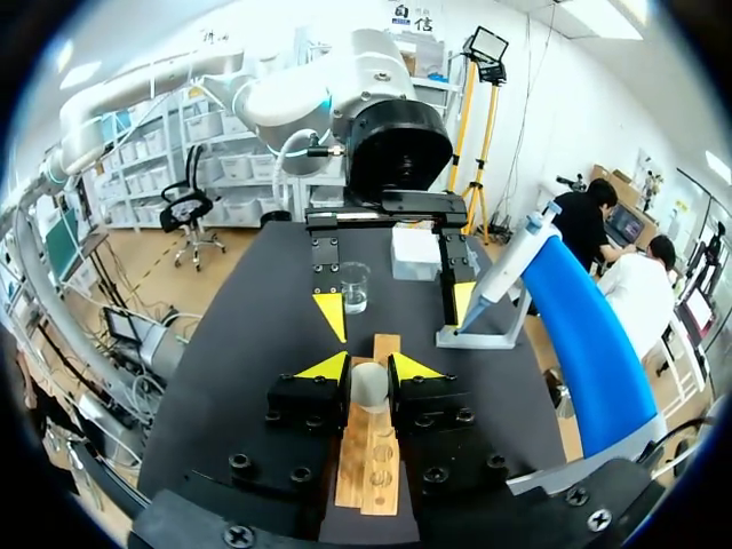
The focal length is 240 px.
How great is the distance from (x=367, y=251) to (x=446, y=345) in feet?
1.08

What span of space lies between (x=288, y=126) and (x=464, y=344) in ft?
1.46

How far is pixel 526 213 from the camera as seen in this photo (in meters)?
2.35

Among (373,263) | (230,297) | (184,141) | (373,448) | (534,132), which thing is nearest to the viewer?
(373,448)

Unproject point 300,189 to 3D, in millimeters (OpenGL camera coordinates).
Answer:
(-570, 630, -1828)

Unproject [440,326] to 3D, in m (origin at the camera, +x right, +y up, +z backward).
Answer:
(0.137, -0.116, -0.449)

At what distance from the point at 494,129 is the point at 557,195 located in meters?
0.86

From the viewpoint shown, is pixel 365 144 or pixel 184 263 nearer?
pixel 365 144

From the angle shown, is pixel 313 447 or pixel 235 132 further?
pixel 235 132

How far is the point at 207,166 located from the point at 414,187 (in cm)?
224.6

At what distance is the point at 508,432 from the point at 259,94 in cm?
60.1

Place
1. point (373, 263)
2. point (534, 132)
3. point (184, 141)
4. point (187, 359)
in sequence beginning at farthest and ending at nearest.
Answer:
point (534, 132), point (184, 141), point (373, 263), point (187, 359)

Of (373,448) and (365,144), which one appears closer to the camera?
(365,144)

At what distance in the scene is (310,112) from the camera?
9.58 inches

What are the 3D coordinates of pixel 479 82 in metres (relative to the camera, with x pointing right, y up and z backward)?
(0.993, 1.676, -1.551)

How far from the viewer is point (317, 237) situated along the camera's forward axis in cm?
17.8

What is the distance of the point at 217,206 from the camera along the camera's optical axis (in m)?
1.90

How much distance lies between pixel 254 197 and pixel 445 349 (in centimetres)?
208.6

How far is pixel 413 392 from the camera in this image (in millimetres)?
76

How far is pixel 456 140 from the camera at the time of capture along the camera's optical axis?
4.897ft

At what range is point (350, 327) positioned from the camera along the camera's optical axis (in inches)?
17.22

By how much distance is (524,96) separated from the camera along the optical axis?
1557 mm

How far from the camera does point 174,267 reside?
1630 mm
